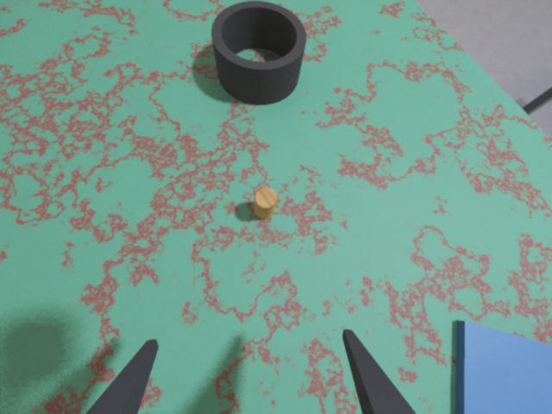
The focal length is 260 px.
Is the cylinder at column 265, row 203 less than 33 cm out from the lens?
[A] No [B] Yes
[B]
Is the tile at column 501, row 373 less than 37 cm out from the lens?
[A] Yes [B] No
[A]
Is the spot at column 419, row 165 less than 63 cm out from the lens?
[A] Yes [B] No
[A]
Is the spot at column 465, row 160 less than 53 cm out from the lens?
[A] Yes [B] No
[A]
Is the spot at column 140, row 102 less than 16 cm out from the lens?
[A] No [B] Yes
[A]
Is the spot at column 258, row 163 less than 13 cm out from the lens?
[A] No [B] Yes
[A]
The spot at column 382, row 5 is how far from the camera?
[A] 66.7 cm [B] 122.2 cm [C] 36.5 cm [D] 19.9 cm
[C]
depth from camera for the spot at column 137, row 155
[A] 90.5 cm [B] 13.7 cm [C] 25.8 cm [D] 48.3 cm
[C]
